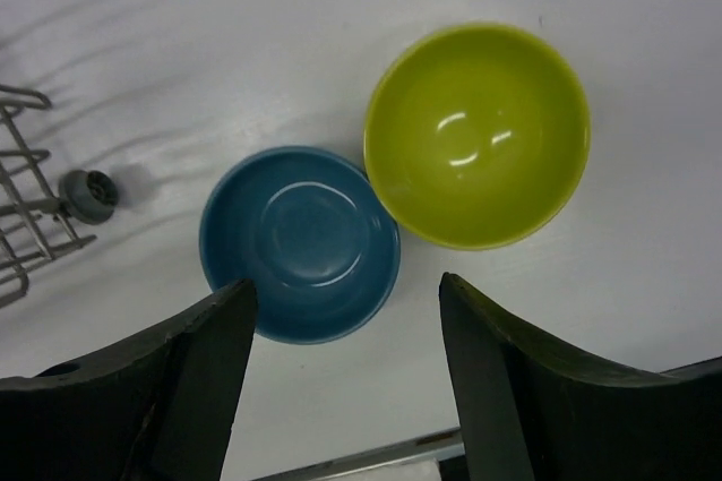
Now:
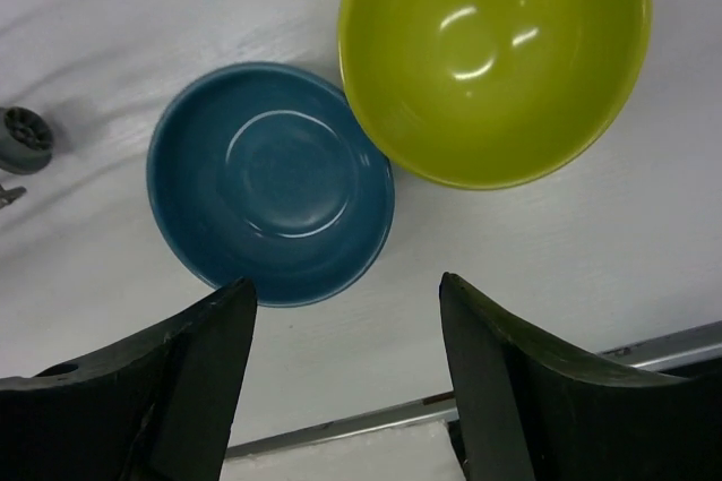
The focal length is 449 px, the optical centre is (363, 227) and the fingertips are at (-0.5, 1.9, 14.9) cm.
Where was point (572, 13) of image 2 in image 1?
[535, 122]
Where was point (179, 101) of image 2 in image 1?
[232, 173]
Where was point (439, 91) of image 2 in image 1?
[438, 173]
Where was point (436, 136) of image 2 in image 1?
[435, 207]
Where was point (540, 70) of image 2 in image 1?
[513, 162]
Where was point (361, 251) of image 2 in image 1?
[370, 299]
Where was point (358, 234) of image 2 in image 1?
[367, 284]
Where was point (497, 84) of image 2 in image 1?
[481, 170]
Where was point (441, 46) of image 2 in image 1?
[440, 140]
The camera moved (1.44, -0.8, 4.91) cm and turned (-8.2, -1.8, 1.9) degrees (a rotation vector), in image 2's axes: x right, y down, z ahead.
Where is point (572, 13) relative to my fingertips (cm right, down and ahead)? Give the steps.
In image 1: (535, 122)
Lens distortion: small, but there's too little parallax to triangulate reliably
Depth by eye ≈ 18.1 cm
Right of the camera ≈ 8.5 cm
Down from the camera ≈ -8.8 cm
From the fingertips = (right, down, depth) - fingertips = (8.5, -8.8, 18.1) - (-0.5, 1.9, 14.9) = (9.0, -10.7, 3.2) cm
Between the fingers? no
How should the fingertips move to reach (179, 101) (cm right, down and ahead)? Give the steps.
In image 1: (232, 173)
Lens distortion: small
Without the rotation = (232, 173) rotated by (8.2, 1.8, -1.9) degrees = (241, 111)
Parallax in x = 241 - 179 = 62 px
Pixels from centre = 241 - 363 = -122 px
Depth = (focal length × move right - pixels from centre × move ahead) / parallax = (449 × 1.44 - (-122) × 4.91) / 62 = (646.56 - (-599.02)) / 62 = 1245.58 / 62 = 20.1 cm
Right of the camera = (x - centre x) × depth / focal length = (179 - 363) × 20.1 / 449 = -8.2 cm
Down from the camera = (y - centre y) × depth / focal length = (101 - 227) × 20.1 / 449 = -5.6 cm
From the fingertips = (right, down, depth) - fingertips = (-8.2, -5.6, 20.1) - (-0.5, 1.9, 14.9) = (-7.7, -7.5, 5.2) cm
Between the fingers? no
